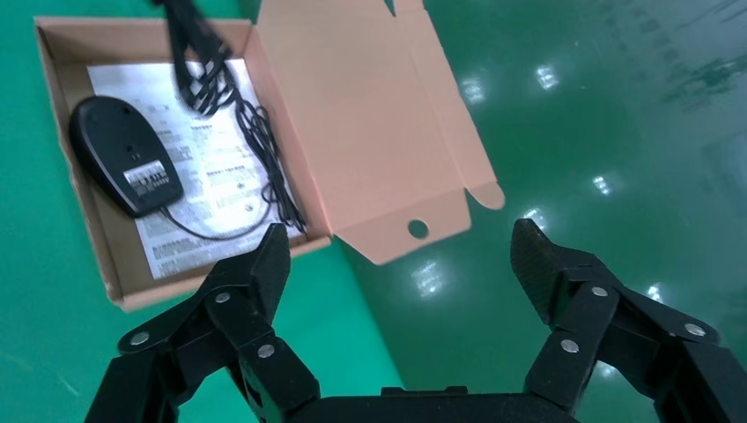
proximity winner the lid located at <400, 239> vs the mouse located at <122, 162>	mouse
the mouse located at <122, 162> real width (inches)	2.5
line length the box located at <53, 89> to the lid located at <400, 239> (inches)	13.1
